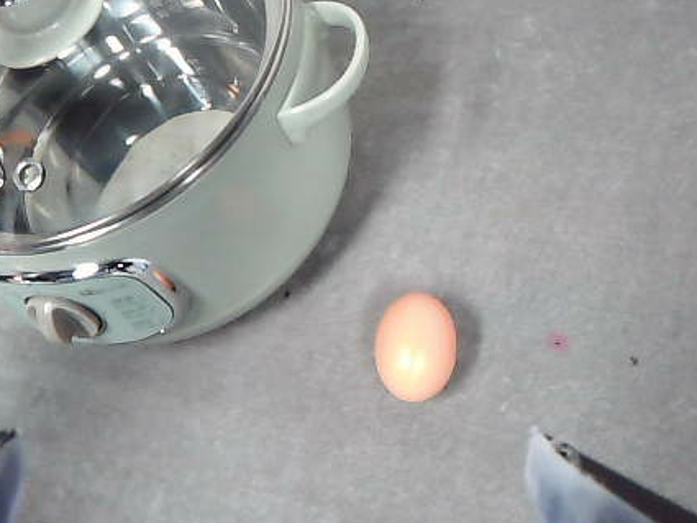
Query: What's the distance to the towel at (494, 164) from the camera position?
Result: Not visible
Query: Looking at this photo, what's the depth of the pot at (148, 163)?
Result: Approx. 49.4 cm
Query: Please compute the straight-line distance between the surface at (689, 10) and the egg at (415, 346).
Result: Approx. 27.7 cm
